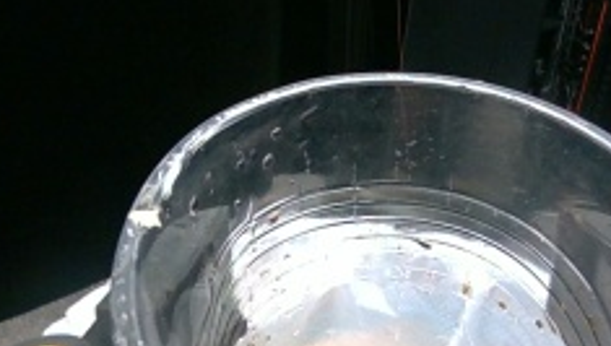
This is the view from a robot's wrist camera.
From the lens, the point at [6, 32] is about 1020 mm away.
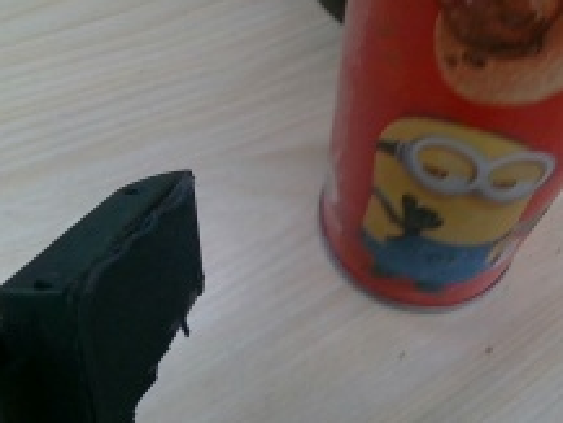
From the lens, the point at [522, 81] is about 92 mm away.
